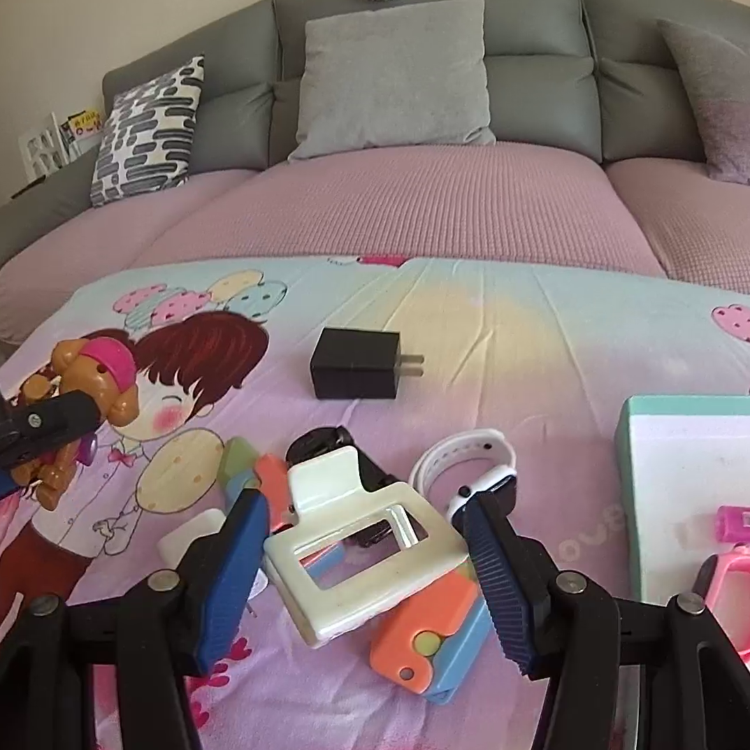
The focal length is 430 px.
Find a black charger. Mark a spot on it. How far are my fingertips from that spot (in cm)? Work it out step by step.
Where the fingertips would meet: at (366, 504), depth: about 12.9 cm
Black charger: at (354, 363), depth: about 25.5 cm
Ahead = object depth - fingertip depth = 25.5 - 12.9 = 12.6 cm
Right of the fingertips: about -0.6 cm
Down from the fingertips: about -5.0 cm
Straight-line distance = sqrt(ahead^2 + right^2 + down^2) = sqrt(12.6^2 + (-0.6)^2 + (-5.0)^2) = 13.6 cm
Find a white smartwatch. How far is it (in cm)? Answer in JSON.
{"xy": [463, 452], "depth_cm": 21.9}
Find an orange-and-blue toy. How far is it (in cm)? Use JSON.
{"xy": [424, 639], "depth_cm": 14.7}
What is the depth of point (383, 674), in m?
0.14
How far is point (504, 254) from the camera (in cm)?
39.6
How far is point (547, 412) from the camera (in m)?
0.23
